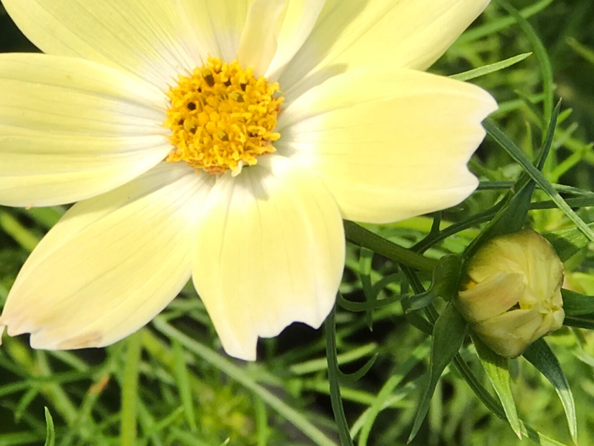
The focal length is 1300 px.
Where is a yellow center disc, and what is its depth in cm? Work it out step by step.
Location: (221, 117)
Edge pixels: (171, 141), (279, 87)
Apparent span = √((279 - 171)² + (141 - 87)²) = 121 px
True span ≈ 1.4 cm
Distance from the camera = focal length × true span / apparent span = 1300 × 1.4 / 121 = 15.0 cm
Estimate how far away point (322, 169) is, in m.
0.142
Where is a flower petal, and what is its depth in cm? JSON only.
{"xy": [25, 128], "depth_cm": 14.3}
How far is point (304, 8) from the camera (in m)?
0.140
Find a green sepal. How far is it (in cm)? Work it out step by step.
Location: (440, 357)
Edge pixels: (409, 441), (456, 310)
Apparent span = √((456 - 409)² + (441 - 310)²) = 139 px
True span ≈ 1.4 cm
Distance from the camera = focal length × true span / apparent span = 1300 × 1.4 / 139 = 13.1 cm
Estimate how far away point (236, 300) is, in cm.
13.4
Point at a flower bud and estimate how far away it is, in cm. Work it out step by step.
Location: (511, 292)
Edge pixels: (498, 353), (526, 229)
Apparent span = √((526 - 498)² + (353 - 229)²) = 127 px
True span ≈ 1.3 cm
Distance from the camera = focal length × true span / apparent span = 1300 × 1.3 / 127 = 13.3 cm
